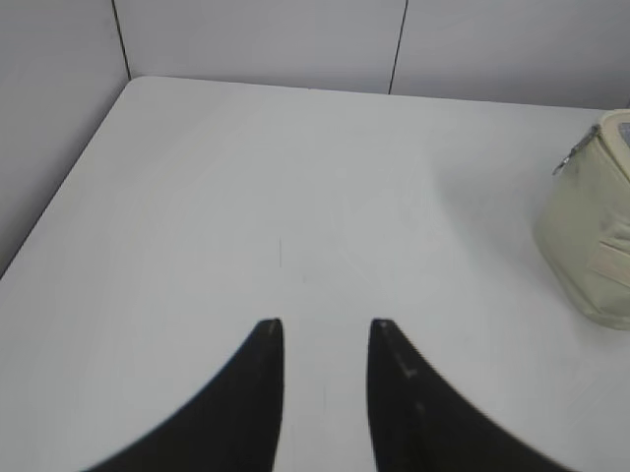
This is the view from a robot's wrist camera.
(1) From the spot at 155,371, how far is the bag at 591,247? Give it in m. Leave out the unit.
Solution: 0.360
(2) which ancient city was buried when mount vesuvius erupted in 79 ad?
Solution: pompeii
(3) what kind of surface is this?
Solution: it's a plain, smooth white surface with raised white sides around it.
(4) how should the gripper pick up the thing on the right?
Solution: move over to the right first, then gently pinch its upper rim and lift slowly, since it looks like soft fabric.
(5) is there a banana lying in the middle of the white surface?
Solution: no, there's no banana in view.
(6) Need the farther of the spot at 155,371 and the spot at 585,310 from the camera.
Solution: spot at 585,310
